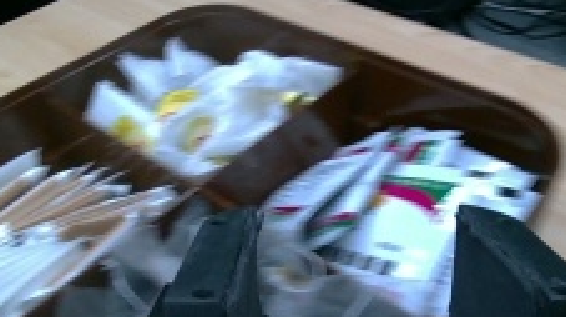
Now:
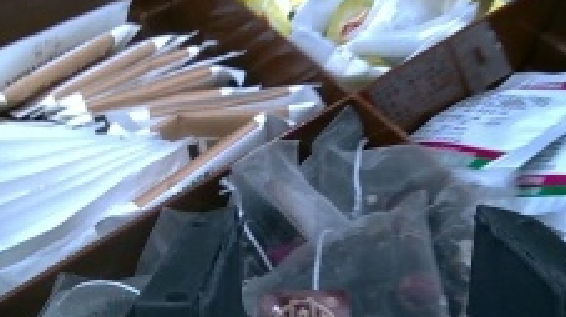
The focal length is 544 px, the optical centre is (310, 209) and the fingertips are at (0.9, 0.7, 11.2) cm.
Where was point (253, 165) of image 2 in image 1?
[128, 247]
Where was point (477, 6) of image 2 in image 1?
[287, 109]
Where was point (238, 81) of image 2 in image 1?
[121, 192]
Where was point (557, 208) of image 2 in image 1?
[340, 236]
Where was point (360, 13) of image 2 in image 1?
[207, 128]
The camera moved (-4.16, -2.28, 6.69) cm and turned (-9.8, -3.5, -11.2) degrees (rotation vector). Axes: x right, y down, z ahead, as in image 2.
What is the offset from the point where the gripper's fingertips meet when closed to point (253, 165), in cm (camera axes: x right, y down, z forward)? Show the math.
Match in image 1: (128, 247)
Lens distortion: small
With the camera's turn undone = (128, 247) rotated by (9.8, 3.5, 11.2) degrees = (168, 122)
Shift in x = 168 - 253 = -85 px
Pixels from centre = 168 - 310 = -142 px
Depth = (focal length × move right - pixels from centre × move ahead) / shift = (544 × (-4.16) - (-142) × 6.69) / (-85) = (-2263.04 - (-949.98)) / (-85) = -1313.06 / (-85) = 15.4 cm
Right of the camera = (x - centre x) × depth / focal length = (253 - 310) × 15.4 / 544 = -1.6 cm
Down from the camera = (y - centre y) × depth / focal length = (165 - 209) × 15.4 / 544 = -1.2 cm
From the fingertips = (right, down, depth) - fingertips = (-1.6, -1.2, 15.4) - (0.9, 0.7, 11.2) = (-2.5, -1.9, 4.2) cm
Between the fingers? no
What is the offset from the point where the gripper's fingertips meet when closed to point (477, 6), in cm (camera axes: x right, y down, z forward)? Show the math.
Match in image 1: (287, 109)
Lens distortion: small
With the camera's turn undone = (287, 109) rotated by (9.8, 3.5, 11.2) degrees = (350, 10)
Shift in x = 350 - 477 = -127 px
Pixels from centre = 350 - 310 = 40 px
Depth = (focal length × move right - pixels from centre × move ahead) / shift = (544 × (-4.16) - 40 × 6.69) / (-127) = (-2263.04 - 267.6) / (-127) = -2530.64 / (-127) = 19.9 cm
Right of the camera = (x - centre x) × depth / focal length = (477 - 310) × 19.9 / 544 = 6.1 cm
Down from the camera = (y - centre y) × depth / focal length = (6 - 209) × 19.9 / 544 = -7.4 cm
From the fingertips = (right, down, depth) - fingertips = (6.1, -7.4, 19.9) - (0.9, 0.7, 11.2) = (5.2, -8.1, 8.7) cm
Between the fingers? no
